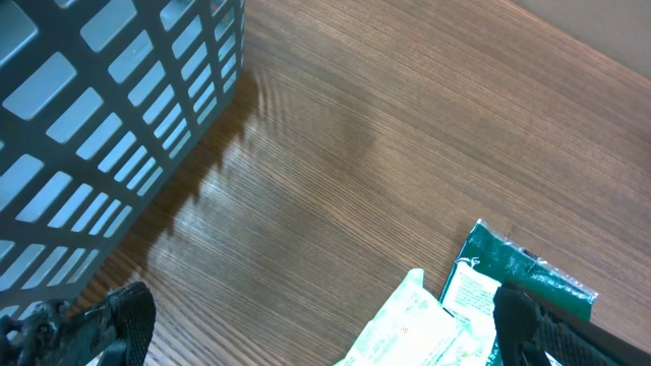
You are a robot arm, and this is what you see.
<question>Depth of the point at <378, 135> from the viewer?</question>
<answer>34.5 cm.</answer>
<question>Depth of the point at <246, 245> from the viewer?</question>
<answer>29.5 cm.</answer>
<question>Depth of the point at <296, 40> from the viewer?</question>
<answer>36.9 cm.</answer>
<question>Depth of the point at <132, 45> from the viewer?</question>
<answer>15.0 cm.</answer>
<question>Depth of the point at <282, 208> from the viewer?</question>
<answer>30.9 cm.</answer>
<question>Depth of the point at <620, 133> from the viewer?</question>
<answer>38.5 cm.</answer>
